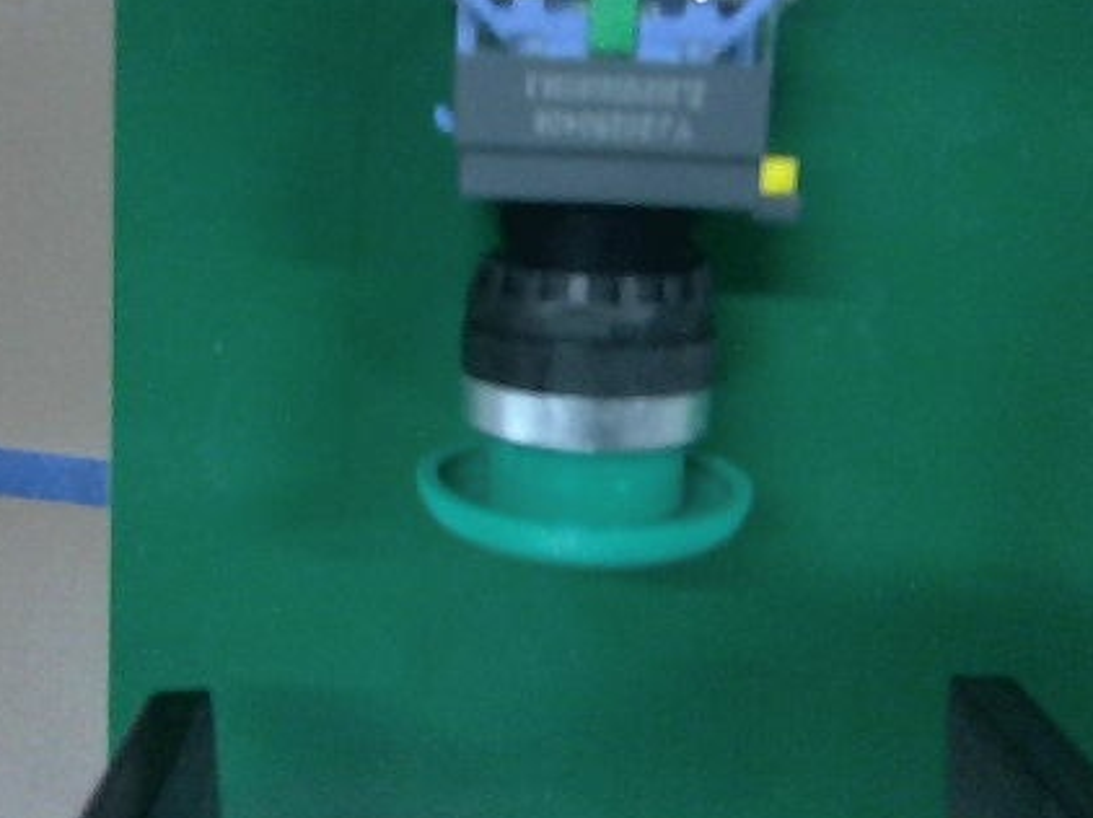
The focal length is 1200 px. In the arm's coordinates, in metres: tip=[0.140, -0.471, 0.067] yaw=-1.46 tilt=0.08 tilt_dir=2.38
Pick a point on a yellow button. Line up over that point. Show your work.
Yellow button: at (780, 172)
Going straight down, the gripper lands at: (572, 689)
Error right in the image ≈ 0.025 m
Error up in the image ≈ 0.072 m
Image right, in the arm's axes = (cos(yaw), sin(yaw)) = (cos(-1.46), sin(-1.46)) = (0.111, -0.994)
Image up, in the arm's axes = (-sin(yaw), cos(yaw)) = (0.994, 0.111)
Move = error right × image right + error up × image up = 0.025 × (0.111, -0.994) + 0.072 × (0.994, 0.111) = (0.074, -0.017) m
Goal = tip + move = (0.140, -0.471) + (0.074, -0.017) = (0.214, -0.488) m
Distance to move = √(0.074² + (-0.017)²) = 0.076 m
Already lined up (within 0.02 m)? 0.076 ≥ 0.02, so no
